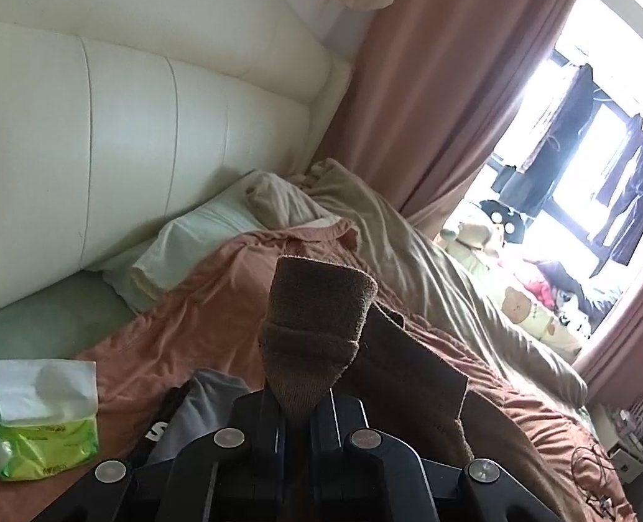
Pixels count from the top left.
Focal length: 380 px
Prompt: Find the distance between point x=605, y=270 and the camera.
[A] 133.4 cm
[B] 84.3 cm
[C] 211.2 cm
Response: C

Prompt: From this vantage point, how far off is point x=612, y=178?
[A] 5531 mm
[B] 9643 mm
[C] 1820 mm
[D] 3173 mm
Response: C

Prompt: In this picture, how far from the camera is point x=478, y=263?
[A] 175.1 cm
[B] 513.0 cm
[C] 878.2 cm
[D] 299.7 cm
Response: A

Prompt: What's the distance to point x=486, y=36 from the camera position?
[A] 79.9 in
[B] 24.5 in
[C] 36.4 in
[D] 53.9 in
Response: D

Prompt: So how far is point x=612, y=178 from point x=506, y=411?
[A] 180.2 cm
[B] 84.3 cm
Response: A

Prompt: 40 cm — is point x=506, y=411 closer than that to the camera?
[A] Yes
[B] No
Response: B

